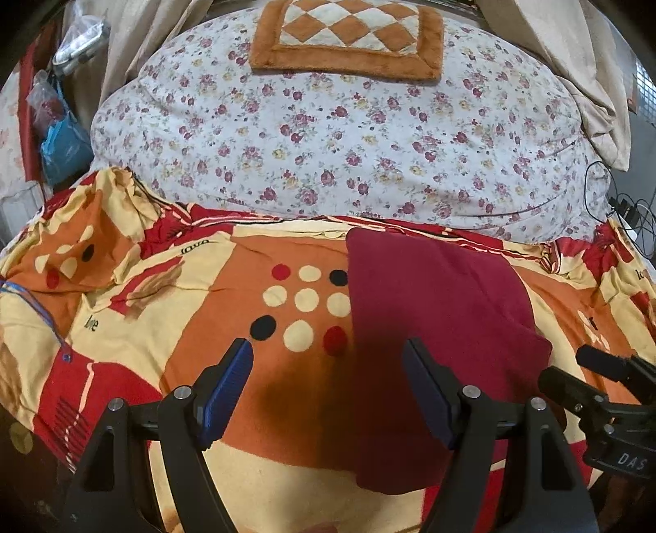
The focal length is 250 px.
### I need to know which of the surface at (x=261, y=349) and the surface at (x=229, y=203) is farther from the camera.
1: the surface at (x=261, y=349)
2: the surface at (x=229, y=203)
2

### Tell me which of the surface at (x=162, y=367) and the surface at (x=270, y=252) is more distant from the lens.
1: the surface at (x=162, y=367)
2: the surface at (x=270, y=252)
2

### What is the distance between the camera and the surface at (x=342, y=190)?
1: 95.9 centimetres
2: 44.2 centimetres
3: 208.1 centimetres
2

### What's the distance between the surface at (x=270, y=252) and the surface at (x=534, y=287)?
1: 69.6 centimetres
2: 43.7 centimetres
2

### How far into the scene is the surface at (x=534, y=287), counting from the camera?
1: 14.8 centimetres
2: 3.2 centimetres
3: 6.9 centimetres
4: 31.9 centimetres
4

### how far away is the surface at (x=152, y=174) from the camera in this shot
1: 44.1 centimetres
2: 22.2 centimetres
1

